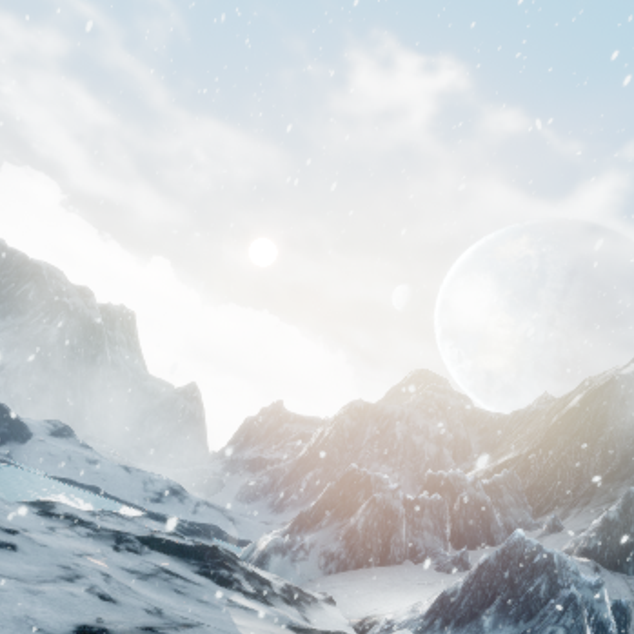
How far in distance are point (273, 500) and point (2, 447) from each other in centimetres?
3856

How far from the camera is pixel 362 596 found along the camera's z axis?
27.9m

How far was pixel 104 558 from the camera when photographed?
1861 cm

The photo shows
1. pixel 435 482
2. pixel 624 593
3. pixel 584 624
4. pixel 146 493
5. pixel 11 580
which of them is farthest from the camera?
pixel 146 493

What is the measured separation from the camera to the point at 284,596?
76.4 feet

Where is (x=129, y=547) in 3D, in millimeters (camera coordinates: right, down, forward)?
(-6699, 8240, 20841)

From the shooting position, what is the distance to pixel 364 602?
89.3 ft

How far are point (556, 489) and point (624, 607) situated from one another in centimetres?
1909

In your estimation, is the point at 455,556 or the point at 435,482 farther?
the point at 435,482

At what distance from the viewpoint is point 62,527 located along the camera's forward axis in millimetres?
20947

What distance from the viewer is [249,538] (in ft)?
174

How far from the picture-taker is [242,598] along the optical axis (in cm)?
1979

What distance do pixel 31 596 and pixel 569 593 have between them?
1853 cm

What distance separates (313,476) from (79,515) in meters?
58.5

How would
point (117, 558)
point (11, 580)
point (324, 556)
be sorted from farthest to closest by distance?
point (324, 556) → point (117, 558) → point (11, 580)

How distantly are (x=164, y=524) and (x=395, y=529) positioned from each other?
1421 cm

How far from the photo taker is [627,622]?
2339cm

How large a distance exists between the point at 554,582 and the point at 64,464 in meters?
42.7

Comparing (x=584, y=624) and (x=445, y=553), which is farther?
(x=445, y=553)

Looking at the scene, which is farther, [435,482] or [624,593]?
[435,482]

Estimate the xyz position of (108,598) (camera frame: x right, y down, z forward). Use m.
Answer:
(-4.86, 6.53, 13.55)

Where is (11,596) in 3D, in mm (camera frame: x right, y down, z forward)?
(-6058, 5545, 11550)

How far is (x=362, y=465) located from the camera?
259ft
